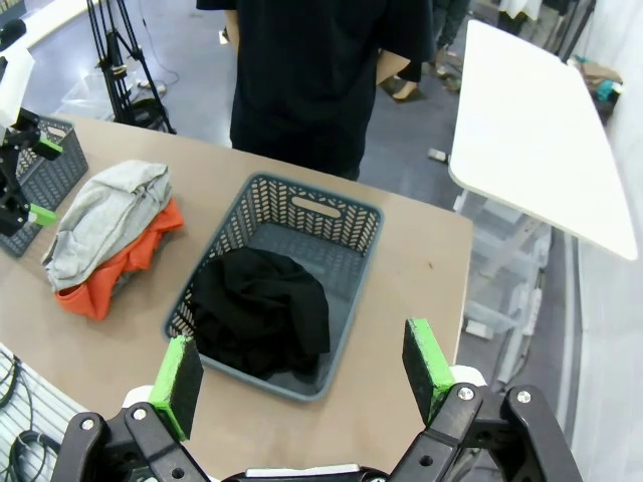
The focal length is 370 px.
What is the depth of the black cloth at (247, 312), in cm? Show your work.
Real size ≈ 17.9 cm
Opposite edges: (193, 314), (328, 310)
Size in pixels = √((328 - 193)² + (314 - 310)²) = 135 px
Distance = focal length · real size / size in pixels = 370 · 17.9 / 135 = 49.1 cm
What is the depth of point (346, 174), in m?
0.899
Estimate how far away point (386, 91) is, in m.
2.406
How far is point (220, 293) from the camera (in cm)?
43.8
